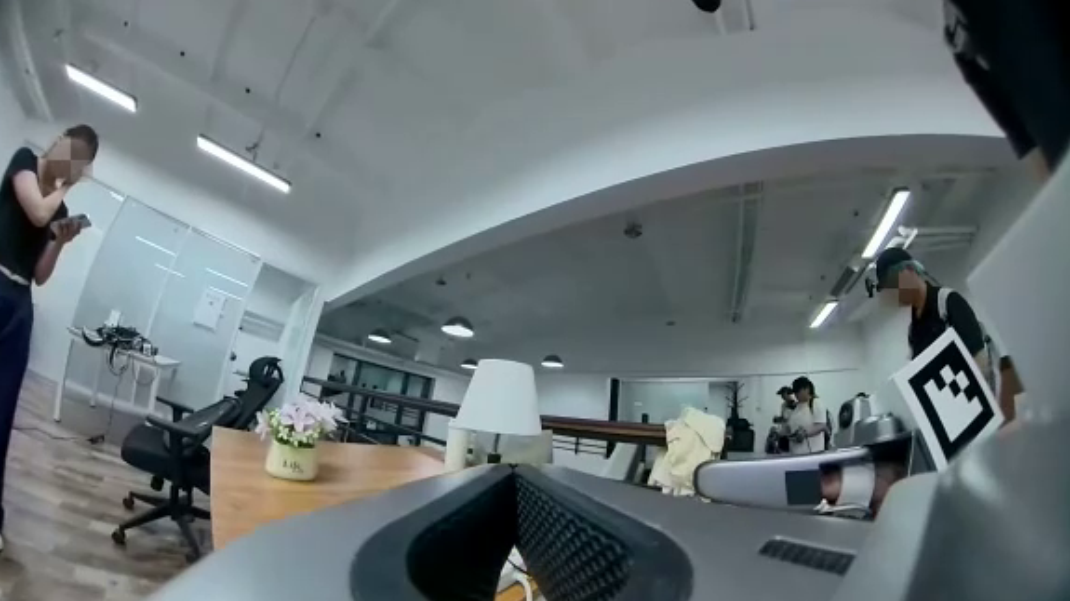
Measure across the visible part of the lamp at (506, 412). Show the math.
Real span ≈ 19.1 cm
Edge pixels: (466, 394), (540, 428)
Span in the image = √((540 - 466)² + (428 - 394)²) = 81 px
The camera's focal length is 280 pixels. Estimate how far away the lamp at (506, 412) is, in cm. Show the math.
Distance from the camera = focal length · real span / span in the image = 280 · 19.1 / 81 = 66.0 cm
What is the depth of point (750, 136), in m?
0.956
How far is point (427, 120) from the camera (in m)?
2.556
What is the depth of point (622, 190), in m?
1.358
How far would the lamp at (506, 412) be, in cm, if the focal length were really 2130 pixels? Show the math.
Distance from the camera = focal length · real span / span in the image = 2130 · 19.1 / 81 = 502.3 cm
